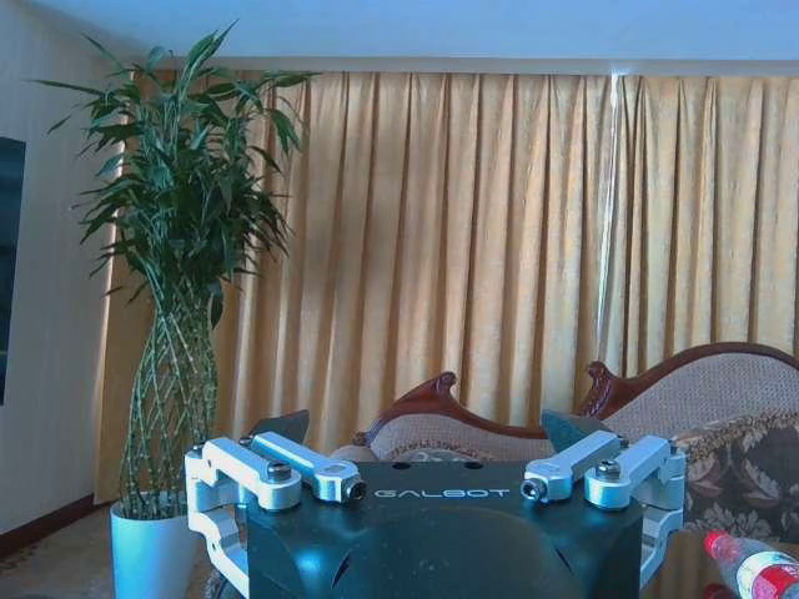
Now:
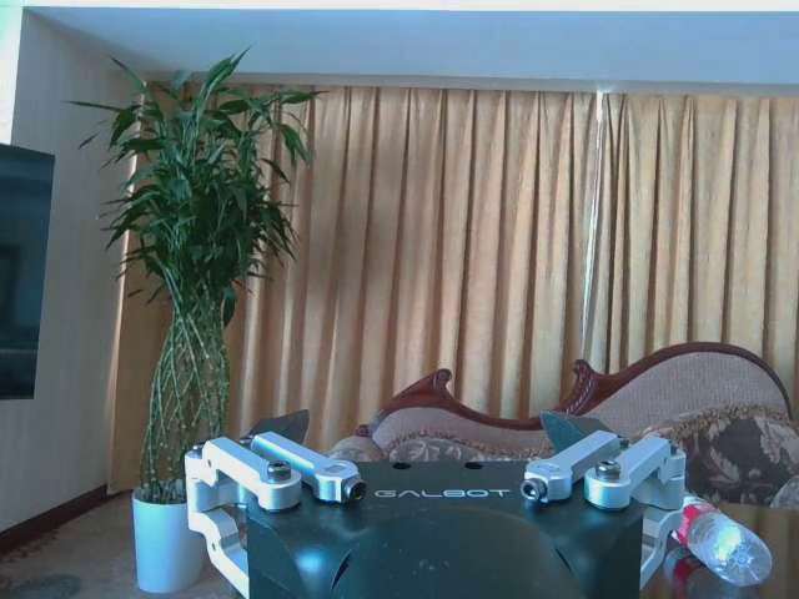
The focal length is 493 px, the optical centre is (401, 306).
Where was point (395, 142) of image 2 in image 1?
[395, 131]
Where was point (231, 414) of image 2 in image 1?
[219, 421]
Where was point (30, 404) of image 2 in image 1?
[4, 411]
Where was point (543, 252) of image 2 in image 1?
[554, 246]
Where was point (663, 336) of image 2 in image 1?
[685, 336]
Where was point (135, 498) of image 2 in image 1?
[113, 513]
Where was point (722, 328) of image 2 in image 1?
[748, 328]
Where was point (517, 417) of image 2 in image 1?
[527, 425]
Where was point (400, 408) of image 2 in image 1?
[400, 415]
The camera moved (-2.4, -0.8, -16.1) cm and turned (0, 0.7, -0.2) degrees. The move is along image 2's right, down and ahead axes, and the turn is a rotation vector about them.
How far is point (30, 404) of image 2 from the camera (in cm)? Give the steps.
Same point in image 1: (4, 411)
Lens distortion: small
Without the rotation = (4, 411) rotated by (0, -0.7, 0.2) degrees = (-6, 411)
Disparity in x = -6 − 30 = -36 px
Pixels from centre = -6 − 401 = -407 px
Depth = (focal length × move right − pixels from centre × move ahead) / disparity = (493 × (-2.4) − (-407) × (-16.1)) / (-36) = (-1183.2 − 6552.7) / (-36) = -7735.9 / (-36) = 214.9 cm
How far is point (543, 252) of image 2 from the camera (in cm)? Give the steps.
Same point in image 1: (554, 246)
Lens distortion: small
Without the rotation = (554, 246) rotated by (0, -0.7, 0.2) degrees = (548, 247)
Disparity in x = 548 − 543 = 5 px, too small to triangulate
Estimated depth ≈ 256.0 cm
